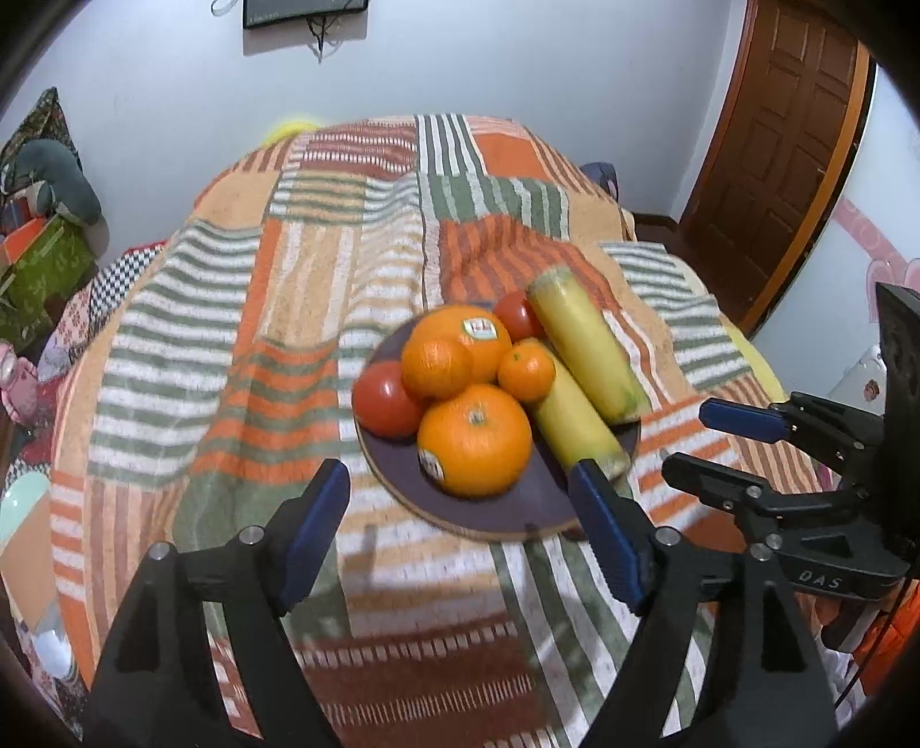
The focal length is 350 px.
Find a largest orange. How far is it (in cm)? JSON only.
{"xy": [474, 438], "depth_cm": 17.2}
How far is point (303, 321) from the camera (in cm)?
27.8
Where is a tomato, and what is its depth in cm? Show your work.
Pixel: (384, 398)
Opposite edges: (364, 369), (406, 438)
Span in the image = √((406 - 364)² + (438 - 369)²) = 81 px
Real span ≈ 4.6 cm
Depth = focal length · real span / span in the image = 350 · 4.6 / 81 = 19.9 cm
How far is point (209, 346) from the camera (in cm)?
24.5
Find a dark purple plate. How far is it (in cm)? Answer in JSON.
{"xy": [520, 500], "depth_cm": 19.3}
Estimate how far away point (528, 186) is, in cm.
44.6
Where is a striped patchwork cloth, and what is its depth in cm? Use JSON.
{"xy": [299, 322], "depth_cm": 27.6}
